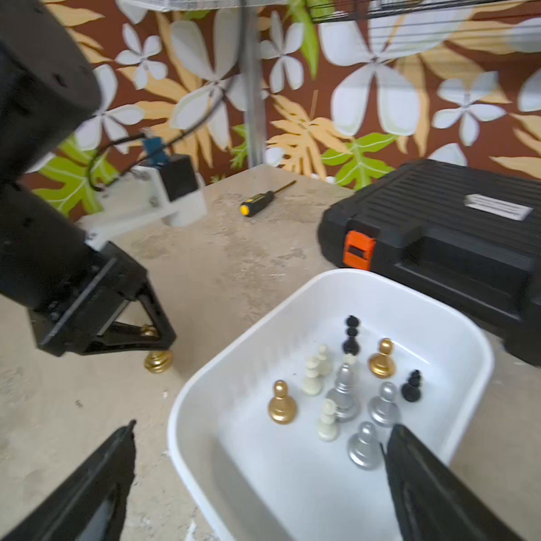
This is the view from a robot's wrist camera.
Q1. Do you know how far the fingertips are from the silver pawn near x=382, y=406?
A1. 0.209 meters.

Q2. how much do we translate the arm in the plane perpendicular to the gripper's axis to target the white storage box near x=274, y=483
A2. Right: 0.011 meters, then down: 0.157 meters.

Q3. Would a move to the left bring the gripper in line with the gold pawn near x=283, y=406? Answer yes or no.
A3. No.

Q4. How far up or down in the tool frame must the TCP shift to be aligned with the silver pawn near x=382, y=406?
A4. Down: 0.130 meters.

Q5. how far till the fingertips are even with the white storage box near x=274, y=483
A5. 0.080 meters.

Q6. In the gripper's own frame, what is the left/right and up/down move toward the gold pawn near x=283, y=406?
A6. Right: 0.020 meters, then down: 0.133 meters.

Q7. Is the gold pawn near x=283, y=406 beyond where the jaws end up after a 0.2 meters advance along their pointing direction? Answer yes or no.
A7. No.

